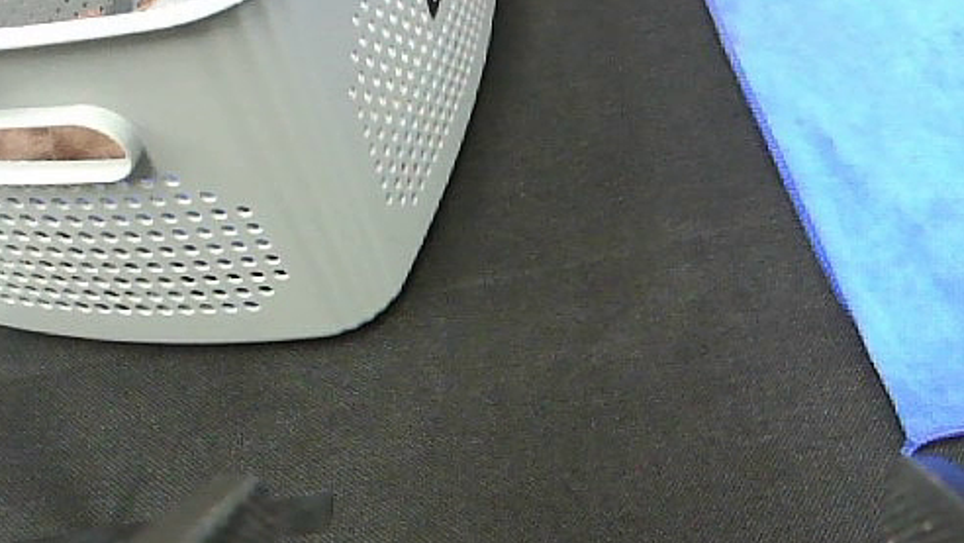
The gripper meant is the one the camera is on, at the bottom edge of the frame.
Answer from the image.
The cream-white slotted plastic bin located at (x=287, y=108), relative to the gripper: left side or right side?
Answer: left
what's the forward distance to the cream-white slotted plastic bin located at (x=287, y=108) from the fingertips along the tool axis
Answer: Something like 245 mm.
